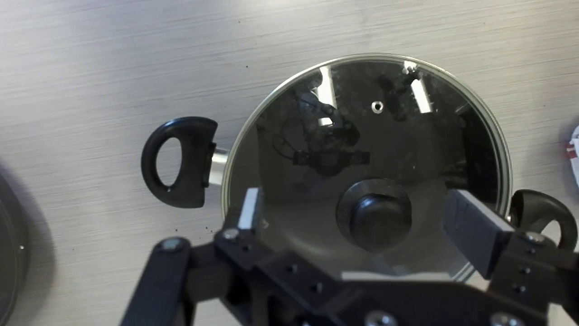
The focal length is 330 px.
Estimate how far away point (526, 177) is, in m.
0.414
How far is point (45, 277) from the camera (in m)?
0.425
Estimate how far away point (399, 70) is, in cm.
27.1
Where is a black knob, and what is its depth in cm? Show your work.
Position in the image: (382, 221)
Endpoints: (339, 230), (409, 199)
Size in the image = sqrt((409 - 339)**2 + (230 - 199)**2) = 77 px
Real size ~ 6.0 cm
Depth = focal length * real size / size in the image = 330 * 6.0 / 77 = 25.7 cm
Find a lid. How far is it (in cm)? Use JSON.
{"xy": [367, 149], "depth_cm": 28.1}
